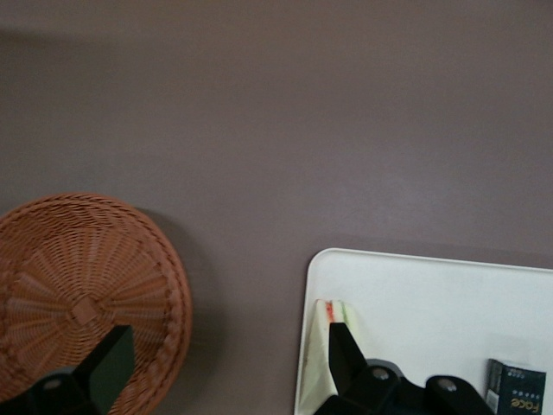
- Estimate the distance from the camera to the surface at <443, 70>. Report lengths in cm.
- 47.3 cm
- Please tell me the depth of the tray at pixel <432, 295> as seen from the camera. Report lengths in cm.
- 43.8 cm
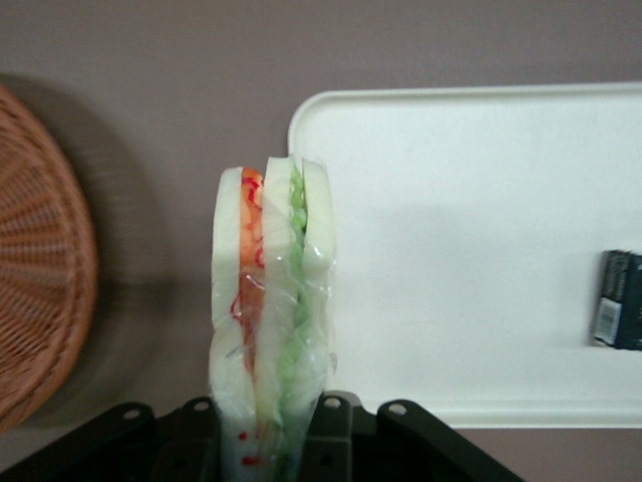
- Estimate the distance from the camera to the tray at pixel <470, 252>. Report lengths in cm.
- 30.3 cm
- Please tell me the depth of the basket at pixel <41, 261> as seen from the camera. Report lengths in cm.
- 30.2 cm
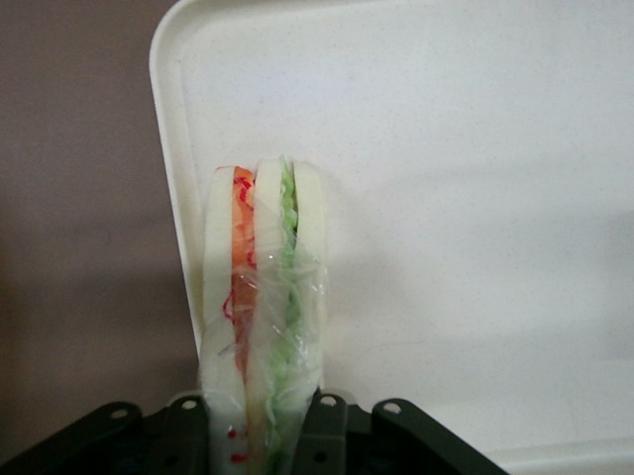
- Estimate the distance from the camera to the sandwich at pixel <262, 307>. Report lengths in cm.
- 12.5 cm
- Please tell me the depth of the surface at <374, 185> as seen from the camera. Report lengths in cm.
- 19.3 cm
